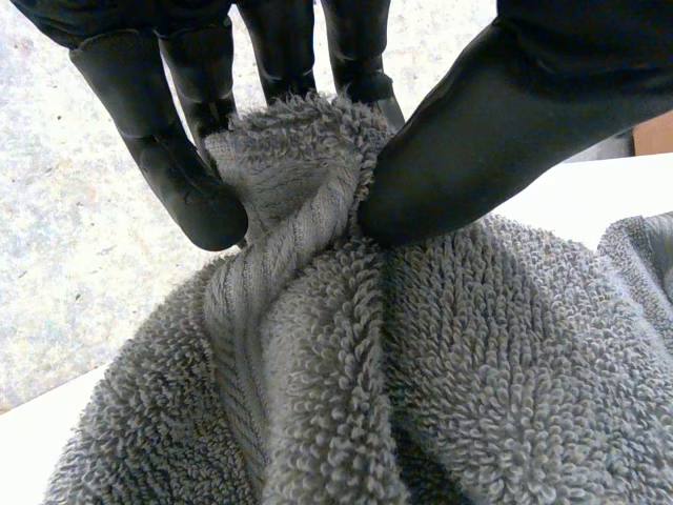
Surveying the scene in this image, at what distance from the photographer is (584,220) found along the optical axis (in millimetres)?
495

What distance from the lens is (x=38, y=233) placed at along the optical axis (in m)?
0.513

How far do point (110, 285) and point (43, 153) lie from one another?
18.5 cm

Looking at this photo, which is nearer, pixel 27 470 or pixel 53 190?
pixel 27 470

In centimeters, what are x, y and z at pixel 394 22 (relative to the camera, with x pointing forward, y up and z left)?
(75.7, 43.1, -10.6)

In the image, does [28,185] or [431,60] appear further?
[431,60]

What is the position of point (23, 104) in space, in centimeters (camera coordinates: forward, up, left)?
(49.3, 18.3, 37.8)

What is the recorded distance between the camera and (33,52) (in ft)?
1.618

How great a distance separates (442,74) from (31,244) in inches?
29.85

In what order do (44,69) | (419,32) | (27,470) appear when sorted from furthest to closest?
(419,32)
(44,69)
(27,470)

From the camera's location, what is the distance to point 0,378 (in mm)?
506

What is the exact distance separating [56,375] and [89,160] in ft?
0.932

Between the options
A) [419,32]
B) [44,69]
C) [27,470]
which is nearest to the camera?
[27,470]

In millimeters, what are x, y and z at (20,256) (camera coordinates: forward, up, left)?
(505, 0, 392)

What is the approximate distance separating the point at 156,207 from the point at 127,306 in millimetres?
144

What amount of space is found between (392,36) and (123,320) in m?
0.662

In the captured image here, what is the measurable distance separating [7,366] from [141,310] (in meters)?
0.163

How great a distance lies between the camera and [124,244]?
564mm

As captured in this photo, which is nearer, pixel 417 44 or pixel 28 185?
pixel 28 185

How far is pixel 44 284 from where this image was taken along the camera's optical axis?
0.521 metres

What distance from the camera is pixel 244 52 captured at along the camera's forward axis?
613mm

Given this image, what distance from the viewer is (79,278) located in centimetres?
54.0

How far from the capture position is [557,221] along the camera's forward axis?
1.705 feet
